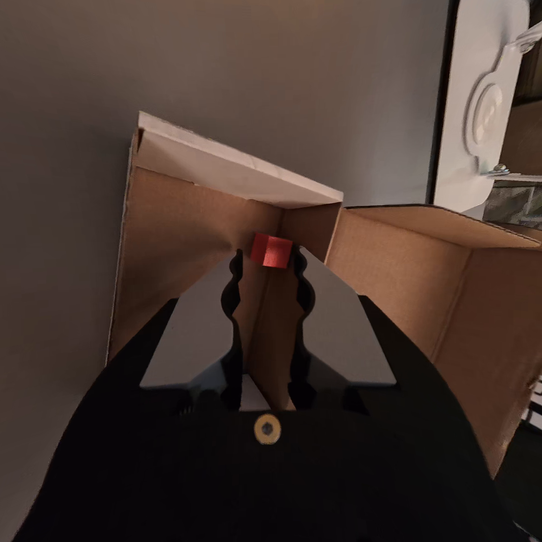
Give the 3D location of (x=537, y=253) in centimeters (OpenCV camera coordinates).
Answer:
(16.7, -1.1, 14.3)

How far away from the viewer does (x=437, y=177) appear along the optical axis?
26.5cm

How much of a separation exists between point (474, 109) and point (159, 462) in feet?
1.31

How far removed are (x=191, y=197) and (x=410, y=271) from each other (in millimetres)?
161

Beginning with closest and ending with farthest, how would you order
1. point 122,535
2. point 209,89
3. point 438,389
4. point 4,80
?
point 122,535 < point 438,389 < point 4,80 < point 209,89

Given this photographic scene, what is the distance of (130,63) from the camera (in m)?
0.11

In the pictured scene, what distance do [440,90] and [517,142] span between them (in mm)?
2472

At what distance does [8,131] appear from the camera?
9.6 centimetres

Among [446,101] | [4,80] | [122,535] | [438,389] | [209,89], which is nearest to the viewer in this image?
[122,535]

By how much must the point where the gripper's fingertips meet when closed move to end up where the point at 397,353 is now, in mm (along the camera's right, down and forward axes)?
(41, 39, -82)

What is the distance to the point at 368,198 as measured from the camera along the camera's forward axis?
22.0 centimetres

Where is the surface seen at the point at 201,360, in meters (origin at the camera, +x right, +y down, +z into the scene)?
(-0.021, 0.027, 0.069)

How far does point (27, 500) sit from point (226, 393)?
0.413ft

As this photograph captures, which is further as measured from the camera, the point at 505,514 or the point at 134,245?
the point at 134,245

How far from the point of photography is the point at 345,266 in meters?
0.15

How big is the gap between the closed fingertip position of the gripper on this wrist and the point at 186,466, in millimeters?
121

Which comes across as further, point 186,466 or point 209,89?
point 209,89

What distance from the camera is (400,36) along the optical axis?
0.19 m

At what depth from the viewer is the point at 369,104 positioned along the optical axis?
7.48 inches

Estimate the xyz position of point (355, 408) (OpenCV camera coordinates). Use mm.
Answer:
(23, 37, 62)

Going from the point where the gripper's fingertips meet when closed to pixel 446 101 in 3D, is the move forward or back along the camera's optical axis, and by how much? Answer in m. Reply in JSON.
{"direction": "forward", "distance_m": 0.083}

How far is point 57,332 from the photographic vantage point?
12.3 cm

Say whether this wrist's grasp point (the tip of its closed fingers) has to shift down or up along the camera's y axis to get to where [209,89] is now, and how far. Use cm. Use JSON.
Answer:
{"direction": "up", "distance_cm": 9.0}

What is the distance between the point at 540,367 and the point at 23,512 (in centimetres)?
32.0

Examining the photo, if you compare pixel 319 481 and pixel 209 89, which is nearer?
pixel 319 481

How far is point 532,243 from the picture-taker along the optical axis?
12.9 centimetres

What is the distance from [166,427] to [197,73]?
0.529 feet
